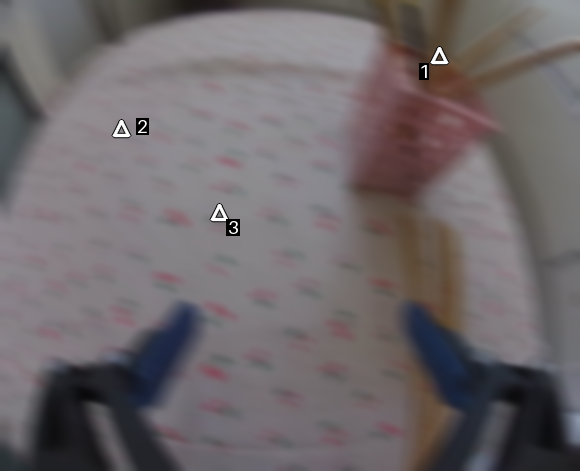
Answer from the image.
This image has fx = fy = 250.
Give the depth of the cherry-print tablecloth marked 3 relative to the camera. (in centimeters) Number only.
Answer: 17.9
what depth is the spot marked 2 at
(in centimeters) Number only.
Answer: 20.0
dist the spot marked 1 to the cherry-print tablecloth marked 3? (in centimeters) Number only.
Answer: 16.6
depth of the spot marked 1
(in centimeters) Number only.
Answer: 7.0
